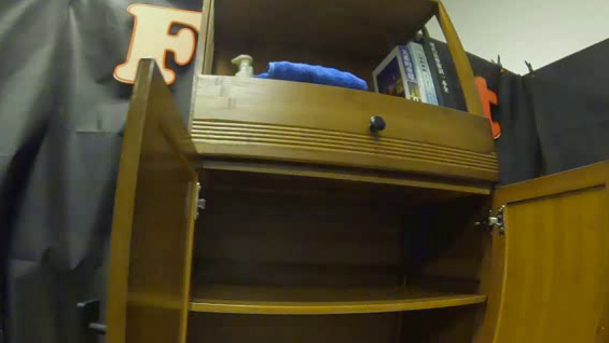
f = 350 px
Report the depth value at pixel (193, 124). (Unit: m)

0.469 m

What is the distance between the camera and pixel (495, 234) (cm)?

55.9 cm

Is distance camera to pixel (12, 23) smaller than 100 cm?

yes

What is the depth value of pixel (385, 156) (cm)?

53.3 cm

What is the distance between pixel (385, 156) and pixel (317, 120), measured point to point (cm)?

12.3 cm

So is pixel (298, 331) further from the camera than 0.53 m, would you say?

yes

